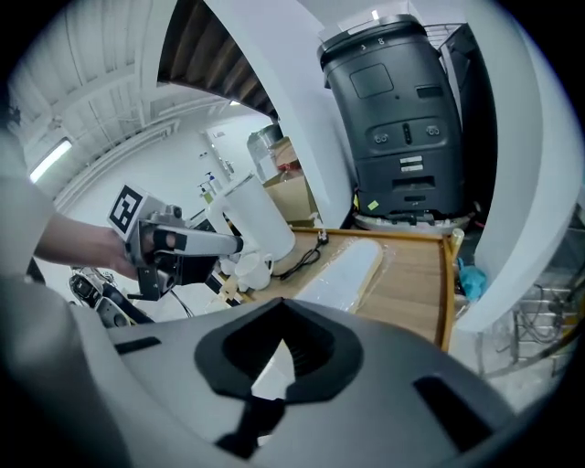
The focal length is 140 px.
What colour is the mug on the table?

The mug is white.

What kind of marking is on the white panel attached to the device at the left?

It has a black and white square marker pattern, like a fiducial tag.

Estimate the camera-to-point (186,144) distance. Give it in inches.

88.3 in

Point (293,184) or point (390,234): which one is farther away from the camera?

Point (293,184)

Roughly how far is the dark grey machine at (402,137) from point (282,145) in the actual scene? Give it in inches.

40.1 in

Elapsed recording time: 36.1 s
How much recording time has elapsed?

36.1 seconds

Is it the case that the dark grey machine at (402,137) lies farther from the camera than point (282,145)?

No

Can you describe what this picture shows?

A wide-angle view from a gripper shows a wooden table holding a few household items, with a large dark case behind it and a person's arm with another gripper device on the left.

